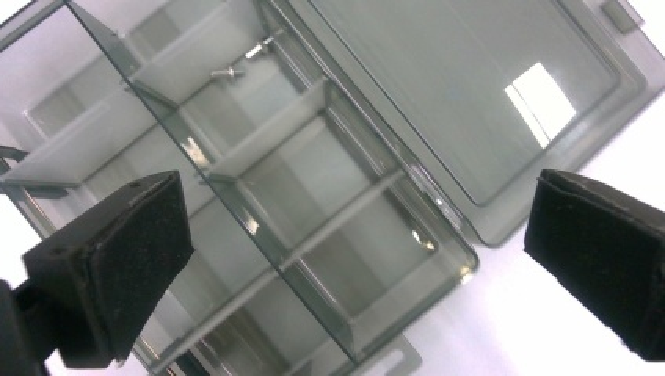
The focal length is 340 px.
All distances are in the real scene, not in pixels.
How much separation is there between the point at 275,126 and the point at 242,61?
0.162 feet

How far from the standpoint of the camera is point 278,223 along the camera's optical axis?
17.6cm

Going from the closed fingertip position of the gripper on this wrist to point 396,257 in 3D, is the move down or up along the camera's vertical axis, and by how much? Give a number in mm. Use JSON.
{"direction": "down", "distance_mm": 30}

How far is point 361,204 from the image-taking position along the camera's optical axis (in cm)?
17.6

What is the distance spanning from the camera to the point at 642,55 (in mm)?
176

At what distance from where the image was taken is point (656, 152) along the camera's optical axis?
0.176 meters

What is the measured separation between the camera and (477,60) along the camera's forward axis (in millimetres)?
175

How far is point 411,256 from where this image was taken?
0.576ft

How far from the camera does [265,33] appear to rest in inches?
6.82

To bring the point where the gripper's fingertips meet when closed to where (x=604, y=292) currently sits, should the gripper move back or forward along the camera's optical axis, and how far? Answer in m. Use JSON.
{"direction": "back", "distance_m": 0.045}

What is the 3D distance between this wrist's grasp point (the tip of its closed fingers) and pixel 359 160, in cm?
6.7

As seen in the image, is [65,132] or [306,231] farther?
[306,231]

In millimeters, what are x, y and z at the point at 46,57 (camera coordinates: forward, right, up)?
(175, -147, 68)

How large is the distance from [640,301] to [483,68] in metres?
0.143

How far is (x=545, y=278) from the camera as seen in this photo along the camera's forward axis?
0.176m

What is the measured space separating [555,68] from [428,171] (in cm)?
8.6

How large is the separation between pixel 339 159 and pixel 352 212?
28 mm

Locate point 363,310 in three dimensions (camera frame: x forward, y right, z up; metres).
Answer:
(0.175, 0.016, -0.064)

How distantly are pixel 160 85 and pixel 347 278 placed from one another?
0.417ft

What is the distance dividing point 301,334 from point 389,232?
0.069 meters

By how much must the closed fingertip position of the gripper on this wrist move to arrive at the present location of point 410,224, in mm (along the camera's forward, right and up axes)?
(64, 31, -13)

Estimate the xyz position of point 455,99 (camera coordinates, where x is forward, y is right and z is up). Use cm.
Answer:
(17.5, 6.3, 4.5)

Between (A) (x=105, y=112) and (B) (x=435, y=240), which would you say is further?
(B) (x=435, y=240)

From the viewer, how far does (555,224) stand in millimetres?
77

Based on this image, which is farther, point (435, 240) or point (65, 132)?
point (435, 240)
